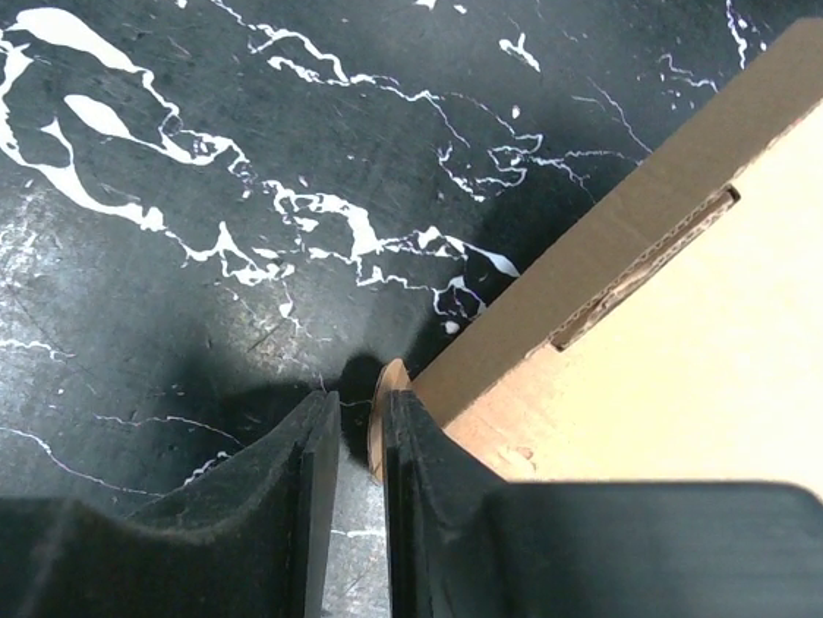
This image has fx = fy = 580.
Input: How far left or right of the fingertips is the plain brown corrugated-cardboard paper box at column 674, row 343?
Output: 3.0 inches right
